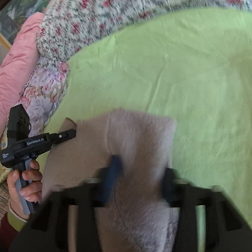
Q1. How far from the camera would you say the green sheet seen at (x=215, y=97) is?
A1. Maybe 13.3 cm.

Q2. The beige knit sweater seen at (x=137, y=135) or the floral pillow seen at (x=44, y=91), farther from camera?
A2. the floral pillow

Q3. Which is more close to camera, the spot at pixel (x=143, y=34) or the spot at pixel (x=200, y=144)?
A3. Looks like the spot at pixel (x=200, y=144).

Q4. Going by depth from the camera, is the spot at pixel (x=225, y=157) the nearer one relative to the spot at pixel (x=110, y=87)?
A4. yes

